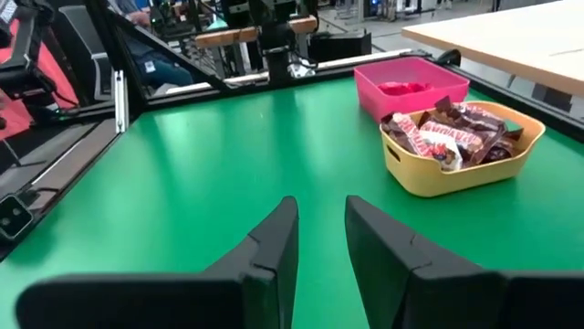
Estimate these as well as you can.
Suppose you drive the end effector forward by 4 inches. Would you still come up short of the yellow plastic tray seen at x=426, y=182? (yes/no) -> Yes.
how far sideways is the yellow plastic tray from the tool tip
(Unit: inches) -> right: 5.1
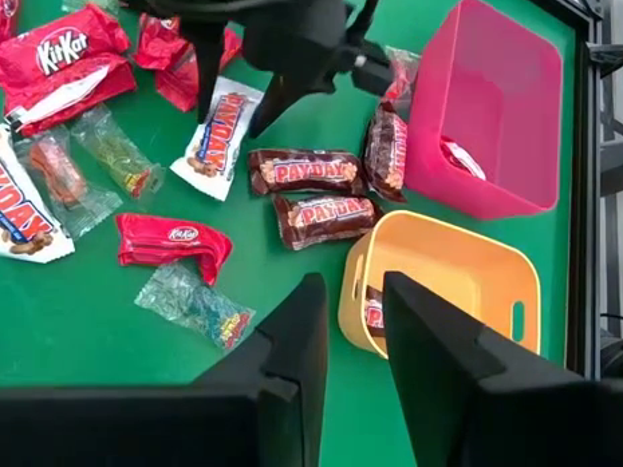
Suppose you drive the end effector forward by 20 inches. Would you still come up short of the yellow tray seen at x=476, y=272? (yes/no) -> No.
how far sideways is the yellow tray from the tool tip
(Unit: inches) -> right: 5.4
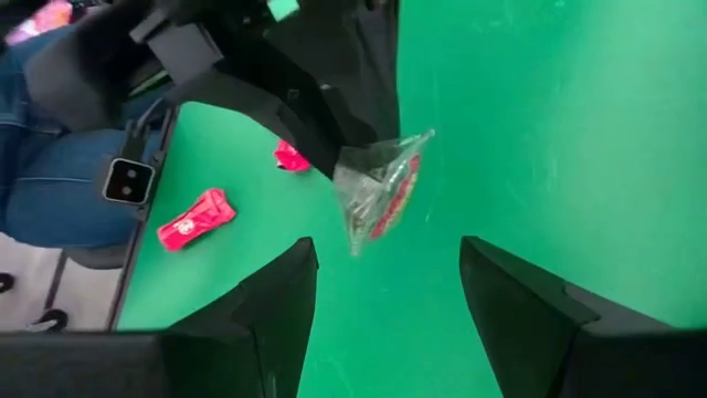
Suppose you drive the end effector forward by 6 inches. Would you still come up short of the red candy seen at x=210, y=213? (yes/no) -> Yes.
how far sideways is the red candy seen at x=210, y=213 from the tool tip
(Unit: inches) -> left: 5.6
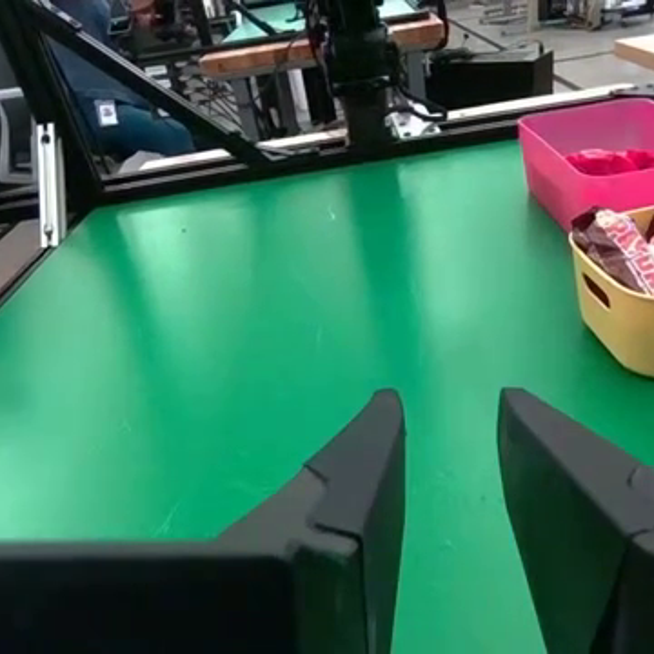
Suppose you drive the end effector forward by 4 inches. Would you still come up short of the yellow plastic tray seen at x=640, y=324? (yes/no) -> Yes.
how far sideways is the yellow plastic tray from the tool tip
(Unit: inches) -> right: 4.6
